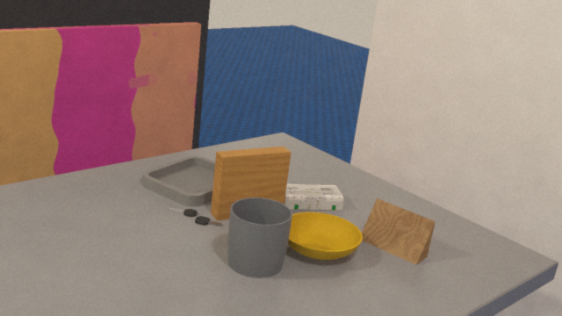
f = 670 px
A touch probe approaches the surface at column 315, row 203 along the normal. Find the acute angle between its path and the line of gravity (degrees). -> 90°.
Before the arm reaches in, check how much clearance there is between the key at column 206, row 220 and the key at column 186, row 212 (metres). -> 0.007 meters.
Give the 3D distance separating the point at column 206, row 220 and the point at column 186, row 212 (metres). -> 0.034 meters.
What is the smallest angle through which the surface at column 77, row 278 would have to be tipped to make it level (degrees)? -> 0°.
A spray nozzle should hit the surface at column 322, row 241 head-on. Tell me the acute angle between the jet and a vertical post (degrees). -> 1°.
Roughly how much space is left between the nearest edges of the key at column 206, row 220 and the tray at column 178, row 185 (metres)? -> 0.035 meters.
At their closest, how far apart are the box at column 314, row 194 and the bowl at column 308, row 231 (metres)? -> 0.062 meters.
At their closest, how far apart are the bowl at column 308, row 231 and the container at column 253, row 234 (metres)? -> 0.007 meters.
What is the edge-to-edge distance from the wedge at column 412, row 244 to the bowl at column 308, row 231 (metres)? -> 0.026 meters.
